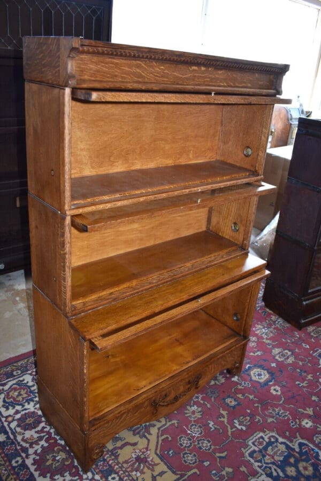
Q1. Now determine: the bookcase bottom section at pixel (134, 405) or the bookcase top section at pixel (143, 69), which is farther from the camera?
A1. I think the bookcase bottom section.

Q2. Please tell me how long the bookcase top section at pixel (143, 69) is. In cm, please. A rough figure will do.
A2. About 75 cm.

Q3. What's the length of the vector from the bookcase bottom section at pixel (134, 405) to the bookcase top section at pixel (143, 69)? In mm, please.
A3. Straight line: 1142 mm.

